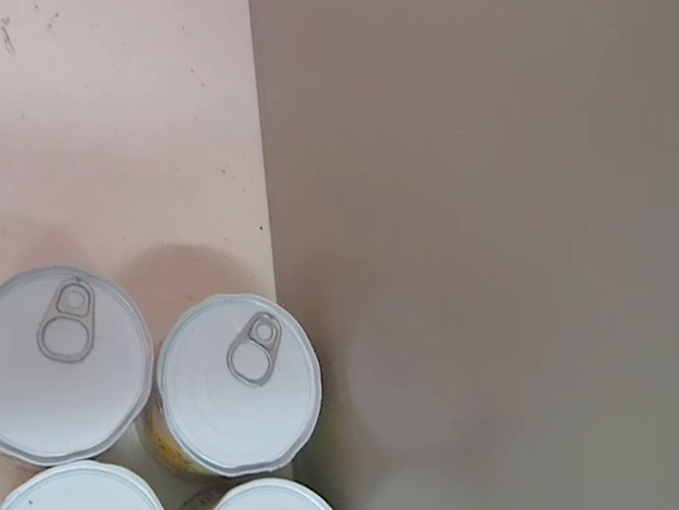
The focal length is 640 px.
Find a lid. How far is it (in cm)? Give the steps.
Position in the image: (56, 350)
Opposite edges: (34, 269), (75, 458)
Span in the image = sqrt((75 - 34)**2 + (458 - 269)**2) = 193 px
True span ~ 7.3 cm
Depth = focal length * true span / span in the image = 640 * 7.3 / 193 = 24.2 cm
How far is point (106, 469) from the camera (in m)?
0.246
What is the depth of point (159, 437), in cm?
28.1
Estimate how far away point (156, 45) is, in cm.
38.7
